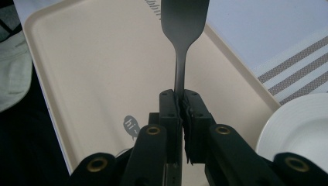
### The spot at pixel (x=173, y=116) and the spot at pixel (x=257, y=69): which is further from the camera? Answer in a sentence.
Of the spot at pixel (x=173, y=116) and the spot at pixel (x=257, y=69), the camera is farther from the spot at pixel (x=257, y=69).

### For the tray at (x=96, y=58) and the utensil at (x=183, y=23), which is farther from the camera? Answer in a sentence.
Looking at the tray at (x=96, y=58) and the utensil at (x=183, y=23), the one further back is the tray.

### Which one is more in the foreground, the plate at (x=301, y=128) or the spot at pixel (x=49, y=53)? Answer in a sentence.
Between the plate at (x=301, y=128) and the spot at pixel (x=49, y=53), the lens is nearest to the plate at (x=301, y=128).

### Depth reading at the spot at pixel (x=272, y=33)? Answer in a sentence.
From the viewpoint of this photo, the spot at pixel (x=272, y=33) is 0.284 m away.

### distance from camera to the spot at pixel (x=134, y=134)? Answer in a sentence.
Along the camera's viewing axis, the spot at pixel (x=134, y=134) is 0.223 m out.

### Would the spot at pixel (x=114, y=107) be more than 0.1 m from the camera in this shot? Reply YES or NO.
YES

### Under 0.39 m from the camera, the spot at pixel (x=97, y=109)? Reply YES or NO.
YES

